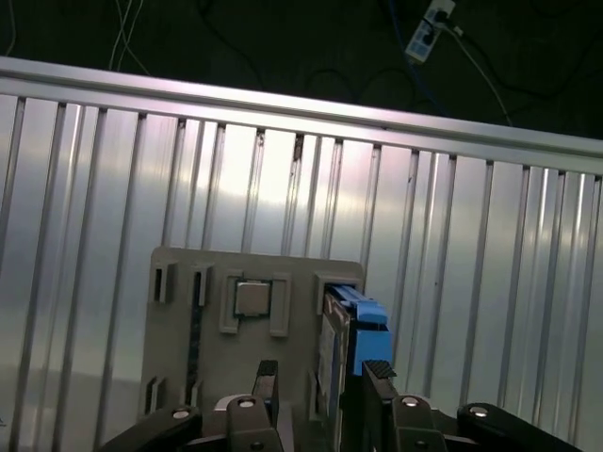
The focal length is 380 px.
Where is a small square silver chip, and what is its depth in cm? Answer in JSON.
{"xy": [252, 298], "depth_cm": 35.5}
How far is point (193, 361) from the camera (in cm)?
35.1
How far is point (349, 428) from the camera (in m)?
0.219
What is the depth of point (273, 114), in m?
0.384
